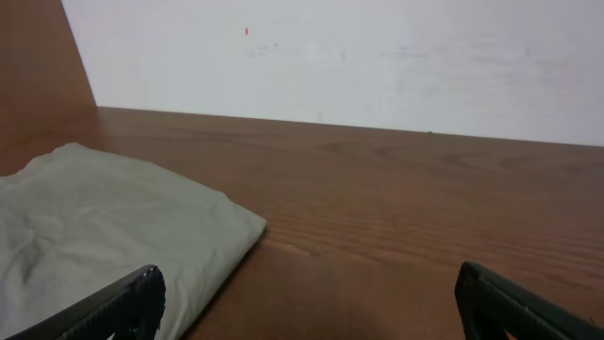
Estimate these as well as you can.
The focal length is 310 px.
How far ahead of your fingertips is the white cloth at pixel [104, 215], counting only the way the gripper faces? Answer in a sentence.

Measured along the approach axis, the fingertips are short of the white cloth at pixel [104, 215] by 158 mm.

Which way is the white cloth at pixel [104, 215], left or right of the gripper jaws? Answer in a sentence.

Measured against the claw, the white cloth at pixel [104, 215] lies left.

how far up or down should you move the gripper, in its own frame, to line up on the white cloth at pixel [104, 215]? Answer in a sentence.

For the arm to point straight at the white cloth at pixel [104, 215], its up/down shift in gripper coordinates is 86 mm down.

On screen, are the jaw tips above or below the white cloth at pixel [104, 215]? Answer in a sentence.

In the frame, the jaw tips are below the white cloth at pixel [104, 215].

